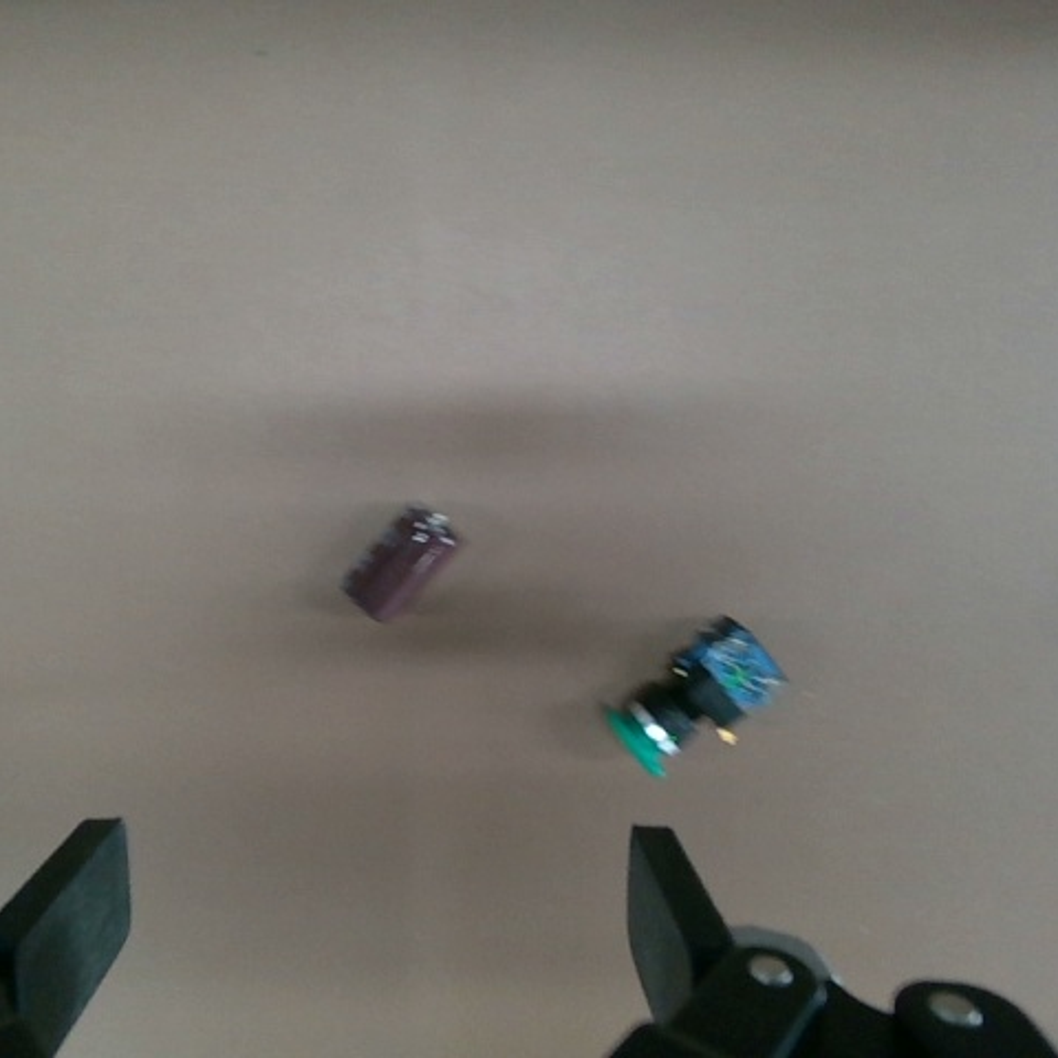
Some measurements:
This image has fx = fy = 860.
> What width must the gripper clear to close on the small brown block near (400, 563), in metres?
0.030 metres
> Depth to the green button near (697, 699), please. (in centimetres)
39.3 centimetres
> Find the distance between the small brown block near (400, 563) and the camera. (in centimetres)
38.5 centimetres
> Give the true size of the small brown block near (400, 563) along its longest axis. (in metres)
0.057 metres
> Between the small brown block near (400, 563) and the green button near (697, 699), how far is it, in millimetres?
151 millimetres
